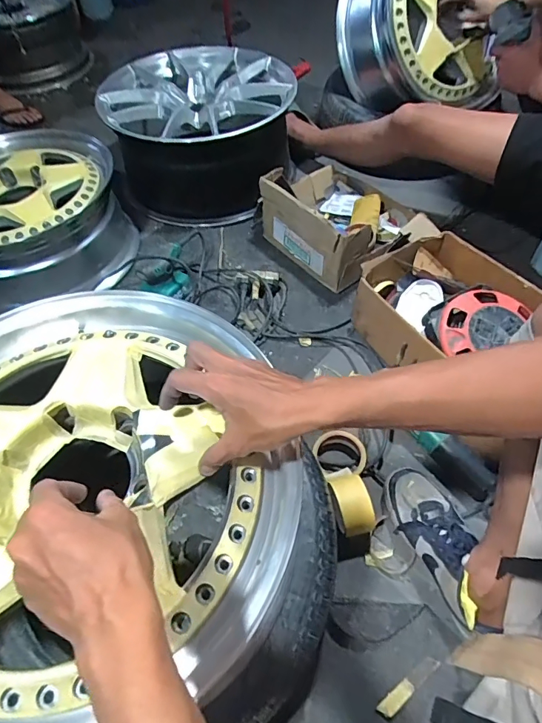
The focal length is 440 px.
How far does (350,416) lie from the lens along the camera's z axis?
0.357 metres

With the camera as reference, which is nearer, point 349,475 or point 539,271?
point 349,475

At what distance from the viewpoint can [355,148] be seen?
1.098 m

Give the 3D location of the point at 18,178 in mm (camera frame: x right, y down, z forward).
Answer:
(-615, -446, 1061)

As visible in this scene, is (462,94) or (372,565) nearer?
(372,565)

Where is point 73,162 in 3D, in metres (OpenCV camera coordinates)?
(-0.485, -0.488, 1.071)

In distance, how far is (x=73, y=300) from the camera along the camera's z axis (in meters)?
0.561

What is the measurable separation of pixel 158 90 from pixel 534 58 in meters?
0.882

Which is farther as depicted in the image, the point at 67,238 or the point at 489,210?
the point at 489,210

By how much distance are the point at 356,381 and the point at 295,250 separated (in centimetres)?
76.3

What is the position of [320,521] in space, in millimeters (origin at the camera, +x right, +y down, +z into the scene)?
(67, 219, 596)

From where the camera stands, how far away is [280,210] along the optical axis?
1026mm

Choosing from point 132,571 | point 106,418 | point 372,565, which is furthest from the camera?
point 372,565

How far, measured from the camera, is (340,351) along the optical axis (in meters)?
0.943

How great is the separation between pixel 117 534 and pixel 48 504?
5.2cm

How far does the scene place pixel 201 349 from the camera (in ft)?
1.407

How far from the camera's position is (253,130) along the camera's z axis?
3.306 feet

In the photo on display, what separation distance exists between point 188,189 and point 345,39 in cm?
61.4

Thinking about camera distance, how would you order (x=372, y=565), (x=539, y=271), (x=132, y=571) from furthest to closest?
(x=539, y=271) → (x=372, y=565) → (x=132, y=571)

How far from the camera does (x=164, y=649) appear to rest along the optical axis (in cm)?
23.6

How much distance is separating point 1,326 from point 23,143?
81.0 centimetres

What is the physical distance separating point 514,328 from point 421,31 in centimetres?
82.2

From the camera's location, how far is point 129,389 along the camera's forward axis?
488mm
